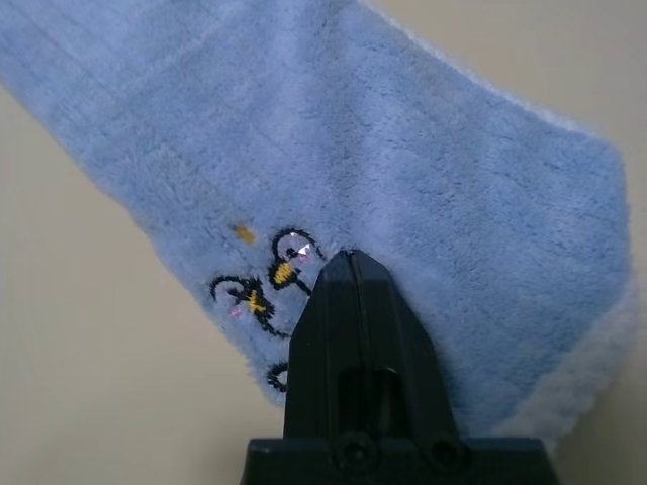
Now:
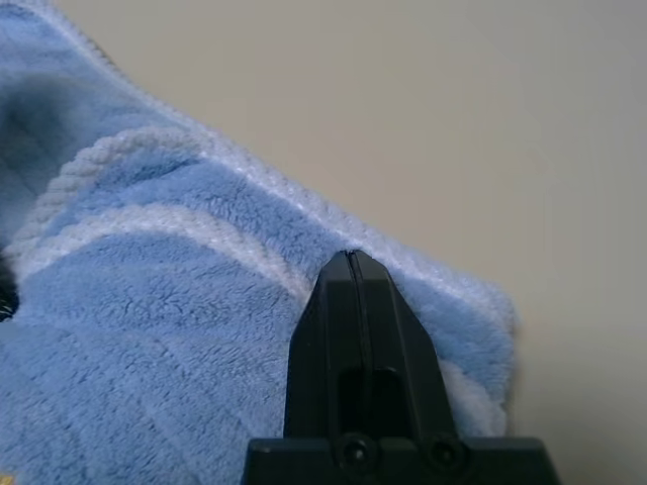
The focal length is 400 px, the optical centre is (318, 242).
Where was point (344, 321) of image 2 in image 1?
on the gripper
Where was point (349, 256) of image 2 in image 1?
on the gripper
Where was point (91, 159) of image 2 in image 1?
out of view
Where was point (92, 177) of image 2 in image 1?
out of view
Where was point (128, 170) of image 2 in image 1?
out of view
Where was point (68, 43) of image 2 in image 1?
out of view
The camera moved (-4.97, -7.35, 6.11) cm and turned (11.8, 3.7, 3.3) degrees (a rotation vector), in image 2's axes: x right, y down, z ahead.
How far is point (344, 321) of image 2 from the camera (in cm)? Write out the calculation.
Match in image 1: it moves with the camera, so can't triangulate
Depth by eye: about 9.0 cm
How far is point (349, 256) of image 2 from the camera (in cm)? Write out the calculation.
Match in image 1: it moves with the camera, so can't triangulate
Depth by eye: about 11.4 cm
